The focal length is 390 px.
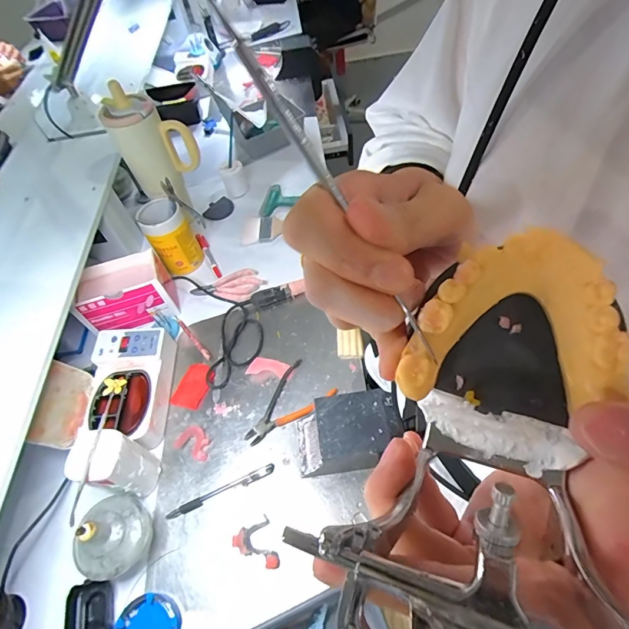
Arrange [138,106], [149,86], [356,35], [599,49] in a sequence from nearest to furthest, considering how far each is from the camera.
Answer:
[599,49] → [138,106] → [149,86] → [356,35]

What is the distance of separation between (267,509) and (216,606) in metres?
0.121

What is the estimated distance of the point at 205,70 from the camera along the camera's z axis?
1.220 m

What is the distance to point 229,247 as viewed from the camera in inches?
32.55

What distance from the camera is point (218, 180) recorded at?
946 millimetres

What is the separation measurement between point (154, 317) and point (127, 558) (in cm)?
38.1

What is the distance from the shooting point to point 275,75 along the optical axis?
3.967ft

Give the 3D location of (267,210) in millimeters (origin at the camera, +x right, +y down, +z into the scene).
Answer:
(-104, -229, 852)

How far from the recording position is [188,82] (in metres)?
1.167

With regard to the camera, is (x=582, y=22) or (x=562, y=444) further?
(x=582, y=22)

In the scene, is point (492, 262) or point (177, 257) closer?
point (492, 262)

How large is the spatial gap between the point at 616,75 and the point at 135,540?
1.997 feet

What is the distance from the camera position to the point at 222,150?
3.481 ft

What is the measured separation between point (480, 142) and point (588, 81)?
0.173ft

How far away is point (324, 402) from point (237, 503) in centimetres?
18.8

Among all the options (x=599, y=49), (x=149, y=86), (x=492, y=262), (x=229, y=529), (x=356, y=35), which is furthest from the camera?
(x=356, y=35)

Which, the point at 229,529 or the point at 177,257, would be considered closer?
the point at 229,529

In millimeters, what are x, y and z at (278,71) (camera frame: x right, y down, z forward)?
(-116, -777, 1237)

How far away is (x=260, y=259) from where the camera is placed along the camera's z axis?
810 millimetres

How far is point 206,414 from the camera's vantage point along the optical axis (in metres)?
0.618

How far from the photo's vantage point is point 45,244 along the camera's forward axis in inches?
25.07

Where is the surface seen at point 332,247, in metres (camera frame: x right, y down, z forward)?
(0.006, -0.023, 0.130)

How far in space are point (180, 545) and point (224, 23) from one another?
1.628 m
